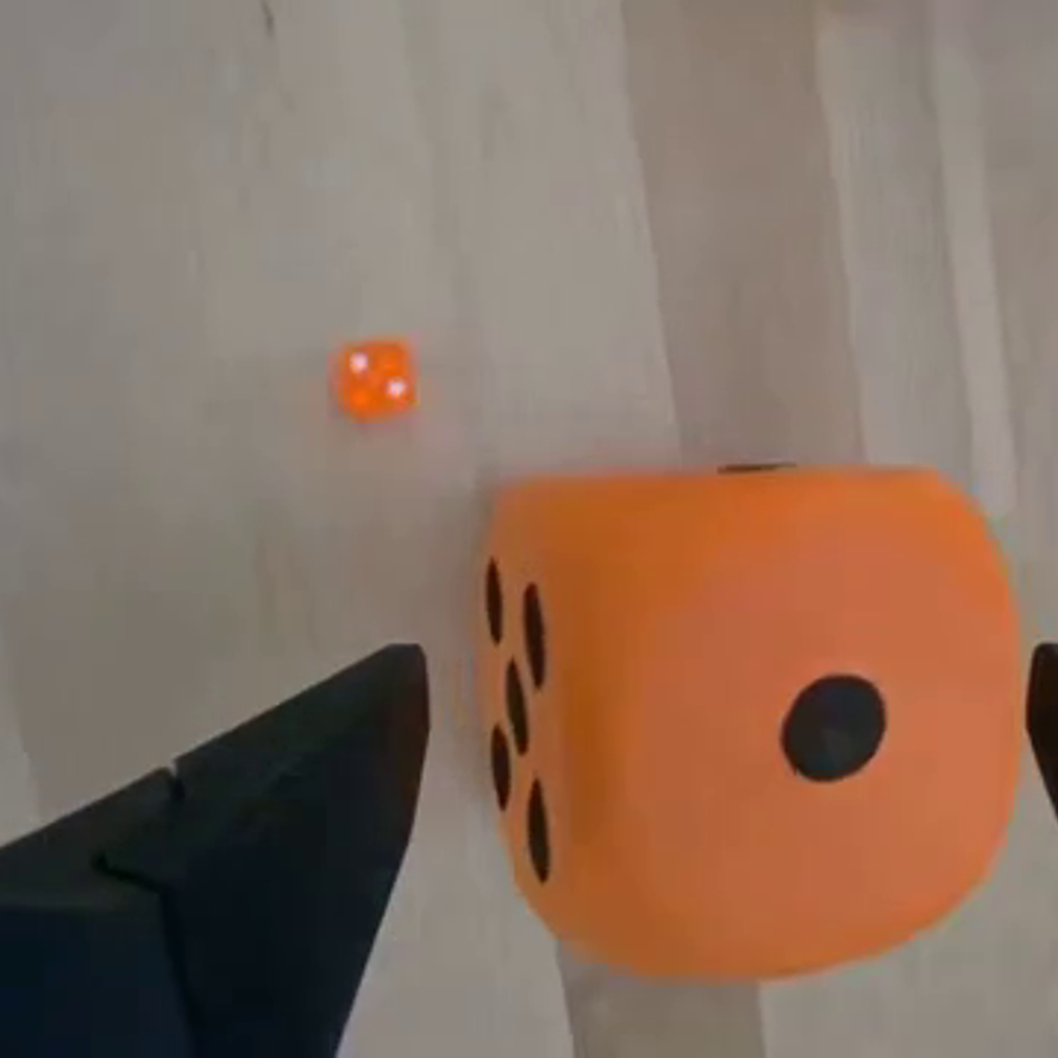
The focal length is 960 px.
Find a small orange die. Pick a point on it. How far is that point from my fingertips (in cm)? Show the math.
Where the fingertips would meet: pixel (744, 687), depth ~ 10.9 cm
Small orange die: pixel (371, 371), depth ~ 19.7 cm
Ahead = object depth - fingertip depth = 19.7 - 10.9 = 8.8 cm
Right of the fingertips ~ -6.8 cm
Down from the fingertips ~ -5.0 cm
Distance = sqrt(ahead**2 + right**2 + down**2) = sqrt(8.8**2 + (-6.8)**2 + (-5.0)**2) = 12.2 cm
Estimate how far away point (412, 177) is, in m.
0.20
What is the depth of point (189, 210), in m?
0.18
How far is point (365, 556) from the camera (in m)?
0.20
